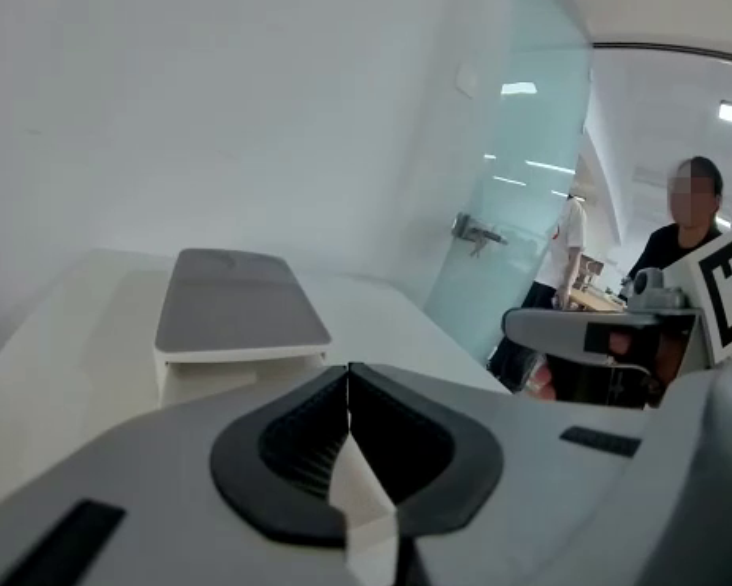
Input: Going by depth from the camera, is the box at (241, 301) the nearer one relative to the point at (293, 105)? Answer yes or no.
Output: yes
Input: Order the point at (192, 265) and the point at (398, 48) by distance to the camera: which is closest?
Output: The point at (192, 265) sits closer.
Input: Is it more than 30 cm from the camera to the point at (200, 160)? Answer yes or no.
Output: yes
Input: How far from the camera would you say the point at (434, 170) is?
Output: 64.1 cm from the camera.
